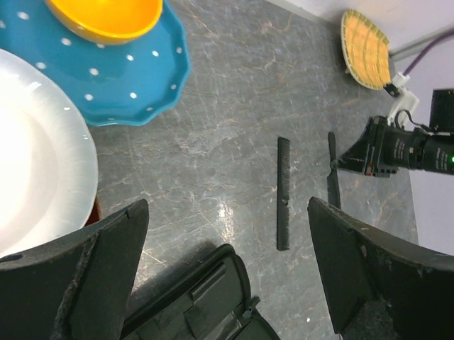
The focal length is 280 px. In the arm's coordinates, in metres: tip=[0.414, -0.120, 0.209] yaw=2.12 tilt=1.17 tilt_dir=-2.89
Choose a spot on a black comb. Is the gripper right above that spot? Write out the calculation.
Black comb: at (282, 242)
Where the gripper would land: (129, 216)
Error right in the image ≈ 0.239 m
Error up in the image ≈ -0.036 m
Image right, in the arm's axes = (cos(yaw), sin(yaw)) = (cos(2.12), sin(2.12)) = (-0.522, 0.853)
Image up, in the arm's axes = (-sin(yaw), cos(yaw)) = (-0.853, -0.522)
Move = error right × image right + error up × image up = 0.239 × (-0.522, 0.853) + (-0.036) × (-0.853, -0.522) = (-0.094, 0.223) m
Goal = tip + move = (0.414, -0.120) + (-0.094, 0.223) = (0.320, 0.103) m
Length of the move = √((-0.094)² + 0.223²) = 0.242 m
Lined up (within 0.02 m)? 0.242 ≥ 0.02, so no
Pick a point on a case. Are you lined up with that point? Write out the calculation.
Case: at (210, 304)
Where the gripper would land: (129, 216)
Error right in the image ≈ 0.100 m
Error up in the image ≈ -0.105 m
Image right, in the arm's axes = (cos(yaw), sin(yaw)) = (cos(2.12), sin(2.12)) = (-0.522, 0.853)
Image up, in the arm's axes = (-sin(yaw), cos(yaw)) = (-0.853, -0.522)
Move = error right × image right + error up × image up = 0.100 × (-0.522, 0.853) + (-0.105) × (-0.853, -0.522) = (0.037, 0.140) m
Goal = tip + move = (0.414, -0.120) + (0.037, 0.140) = (0.451, 0.020) m
Length of the move = √(0.037² + 0.140²) = 0.145 m
Lined up (within 0.02 m)? 0.145 ≥ 0.02, so no
